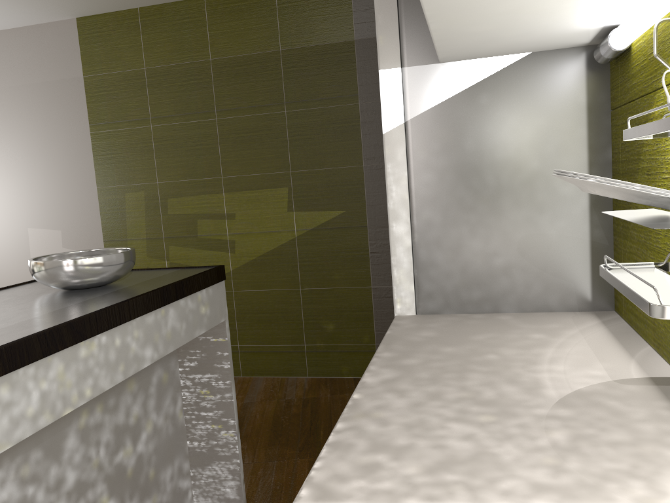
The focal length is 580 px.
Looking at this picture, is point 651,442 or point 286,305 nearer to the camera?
point 651,442

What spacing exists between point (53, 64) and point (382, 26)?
3.97 m

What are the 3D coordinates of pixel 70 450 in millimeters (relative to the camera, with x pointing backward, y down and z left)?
(-1573, 540, 716)

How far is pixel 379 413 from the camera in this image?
2.56 ft

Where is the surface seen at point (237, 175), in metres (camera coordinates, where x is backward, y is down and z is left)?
(-4.17, -0.55, 0.70)

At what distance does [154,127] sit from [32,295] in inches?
109

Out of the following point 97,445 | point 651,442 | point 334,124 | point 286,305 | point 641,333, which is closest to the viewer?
point 651,442

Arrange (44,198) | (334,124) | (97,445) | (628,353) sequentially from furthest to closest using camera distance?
(44,198) → (334,124) → (97,445) → (628,353)

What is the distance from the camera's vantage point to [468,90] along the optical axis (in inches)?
48.5

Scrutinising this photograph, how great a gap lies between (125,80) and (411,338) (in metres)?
3.85

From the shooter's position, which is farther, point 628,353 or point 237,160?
point 237,160

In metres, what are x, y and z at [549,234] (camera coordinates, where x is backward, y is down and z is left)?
(-1.23, -0.04, -0.45)

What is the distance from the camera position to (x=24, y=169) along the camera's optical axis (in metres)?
4.58

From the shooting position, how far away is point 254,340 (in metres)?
4.31

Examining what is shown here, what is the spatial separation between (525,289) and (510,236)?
119mm

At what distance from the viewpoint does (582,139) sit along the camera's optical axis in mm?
1191

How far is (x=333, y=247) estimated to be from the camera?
408 centimetres

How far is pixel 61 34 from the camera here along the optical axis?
435 cm

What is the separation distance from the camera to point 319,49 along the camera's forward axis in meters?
3.92

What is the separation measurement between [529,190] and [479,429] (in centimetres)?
67

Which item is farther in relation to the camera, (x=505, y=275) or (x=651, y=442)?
(x=505, y=275)

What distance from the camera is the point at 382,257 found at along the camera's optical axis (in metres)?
4.01

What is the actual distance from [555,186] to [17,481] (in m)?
1.41
